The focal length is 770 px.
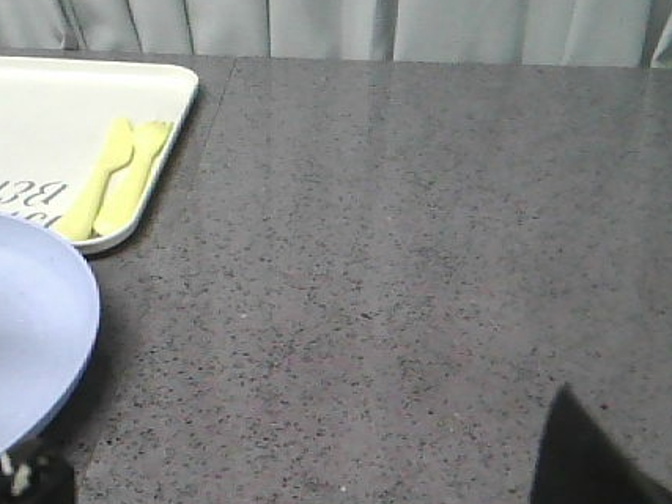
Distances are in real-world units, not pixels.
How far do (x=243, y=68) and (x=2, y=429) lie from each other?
43.4 cm

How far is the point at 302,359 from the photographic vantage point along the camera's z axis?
1.305 ft

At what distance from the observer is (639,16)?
27.23 inches

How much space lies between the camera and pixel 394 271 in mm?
461

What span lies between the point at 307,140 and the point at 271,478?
1.024 feet

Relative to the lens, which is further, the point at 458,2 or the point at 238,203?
the point at 458,2

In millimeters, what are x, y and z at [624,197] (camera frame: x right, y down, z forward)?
(192, -36, 538)

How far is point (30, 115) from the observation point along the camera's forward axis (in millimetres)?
600

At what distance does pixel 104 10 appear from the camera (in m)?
0.697

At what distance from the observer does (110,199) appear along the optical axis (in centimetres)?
49.9

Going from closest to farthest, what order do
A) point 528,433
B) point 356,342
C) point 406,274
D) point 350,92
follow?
point 528,433, point 356,342, point 406,274, point 350,92

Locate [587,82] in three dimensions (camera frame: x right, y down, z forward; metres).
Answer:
(0.214, -0.144, 0.687)

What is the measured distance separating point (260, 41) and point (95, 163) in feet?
0.789

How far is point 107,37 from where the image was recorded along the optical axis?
2.352 ft

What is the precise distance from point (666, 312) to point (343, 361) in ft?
0.599

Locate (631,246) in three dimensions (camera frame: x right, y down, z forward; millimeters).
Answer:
(180, -3, 492)

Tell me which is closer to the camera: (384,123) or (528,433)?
(528,433)

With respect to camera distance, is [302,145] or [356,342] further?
[302,145]

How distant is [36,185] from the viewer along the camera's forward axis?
0.519m

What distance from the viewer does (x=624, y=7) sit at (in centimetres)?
68.8

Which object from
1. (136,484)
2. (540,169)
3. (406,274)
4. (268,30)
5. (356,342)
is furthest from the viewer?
(268,30)

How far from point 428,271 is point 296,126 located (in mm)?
201

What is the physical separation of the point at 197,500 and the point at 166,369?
0.271ft
